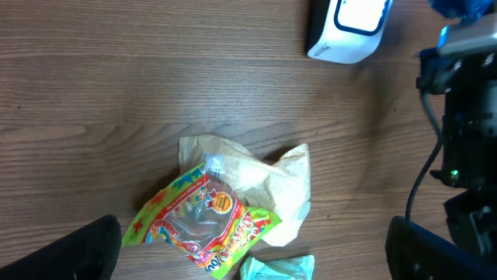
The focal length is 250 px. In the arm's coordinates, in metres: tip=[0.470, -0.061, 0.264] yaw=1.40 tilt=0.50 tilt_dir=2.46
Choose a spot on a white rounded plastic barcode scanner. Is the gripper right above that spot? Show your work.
White rounded plastic barcode scanner: at (347, 20)
Going straight down, the gripper lands at: (202, 163)
Gap right in the picture ≈ 0.183 m
Gap up in the picture ≈ 0.187 m
Picture right, in the arm's axes = (cos(yaw), sin(yaw)) = (cos(1.40), sin(1.40)) = (0.170, 0.985)
Picture up, in the arm's axes = (-sin(yaw), cos(yaw)) = (-0.985, 0.170)
Move = gap right × picture right + gap up × picture up = 0.183 × (0.170, 0.985) + 0.187 × (-0.985, 0.170) = (-0.153, 0.212) m
New position = tip + move = (0.470, -0.061) + (-0.153, 0.212) = (0.317, 0.151) m
Length of the move = √((-0.153)² + 0.212²) = 0.261 m
Lined up (within 0.02 m)? 0.261 ≥ 0.02, so no
